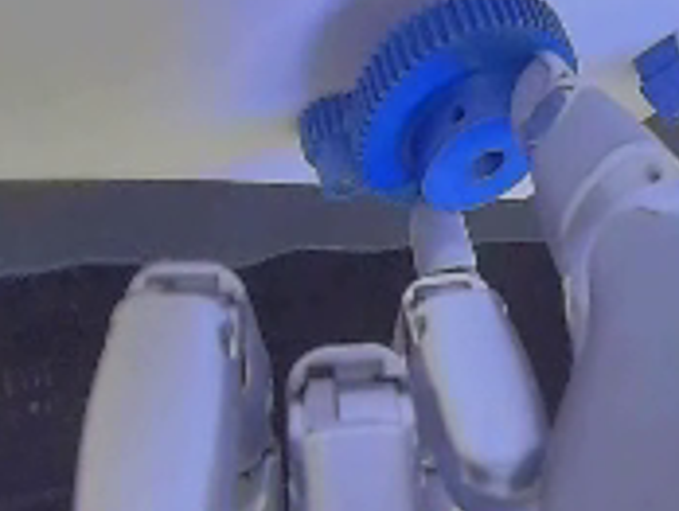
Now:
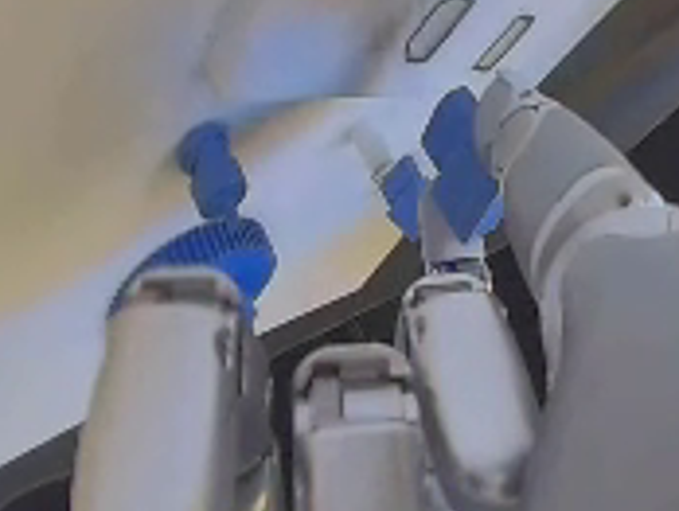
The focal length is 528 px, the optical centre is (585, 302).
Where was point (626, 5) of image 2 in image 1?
out of view
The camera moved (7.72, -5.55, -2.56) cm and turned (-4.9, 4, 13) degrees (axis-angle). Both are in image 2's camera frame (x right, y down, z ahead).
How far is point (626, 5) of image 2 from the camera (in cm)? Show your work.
Match in image 1: out of view, so can't triangulate
Estimated depth ≈ 24.0 cm
